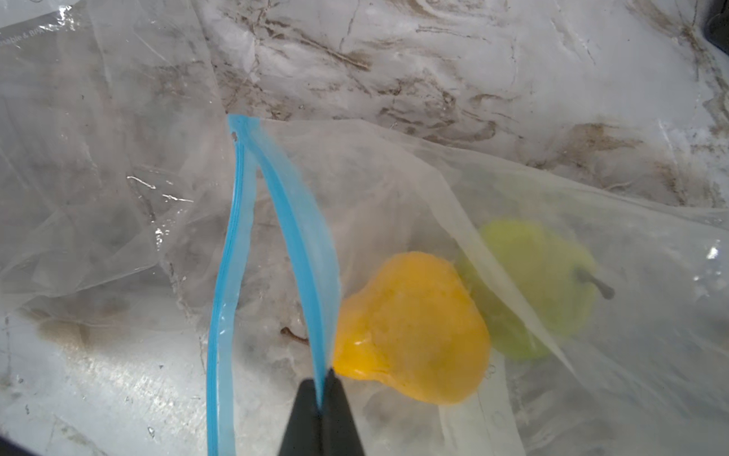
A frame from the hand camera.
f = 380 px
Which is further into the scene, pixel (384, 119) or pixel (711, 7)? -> pixel (711, 7)
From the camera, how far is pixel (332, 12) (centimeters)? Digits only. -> 25.4
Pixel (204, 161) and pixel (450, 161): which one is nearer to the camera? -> pixel (204, 161)
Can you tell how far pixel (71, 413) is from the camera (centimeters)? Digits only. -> 20.8
